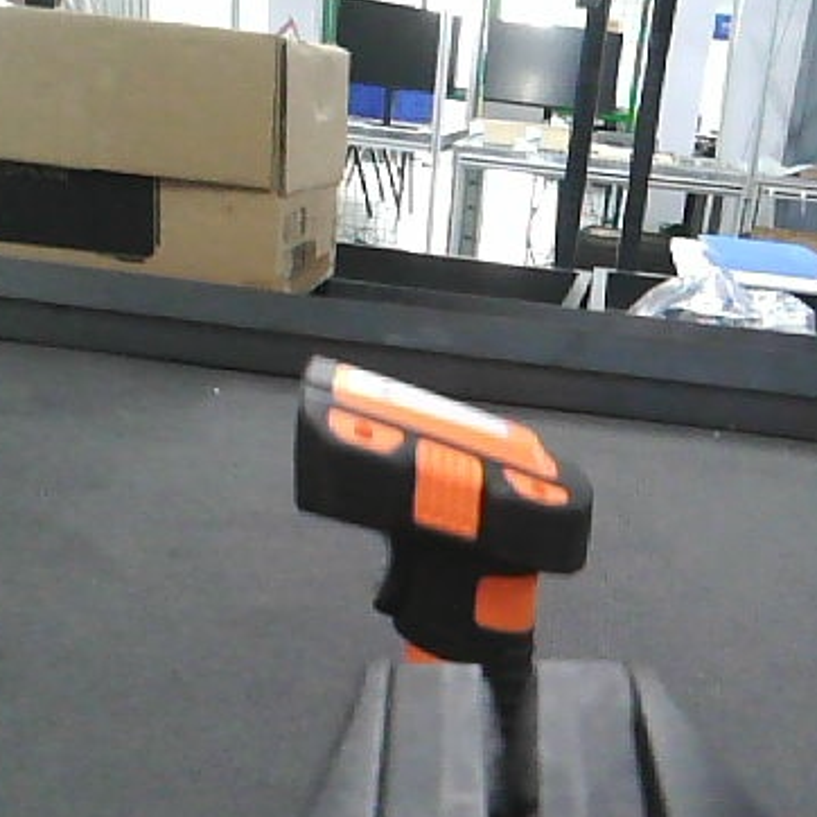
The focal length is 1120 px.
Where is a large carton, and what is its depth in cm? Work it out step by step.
Location: (134, 145)
Edge pixels: (44, 257), (71, 17)
Apparent size = √((71 − 44)² + (257 − 17)²) = 242 px
True size ≈ 21.6 cm
Depth = focal length × true size / apparent size = 1120 × 21.6 / 242 = 100.0 cm
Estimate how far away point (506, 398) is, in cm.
101.1
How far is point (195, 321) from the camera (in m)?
1.02
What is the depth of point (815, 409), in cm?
98.0
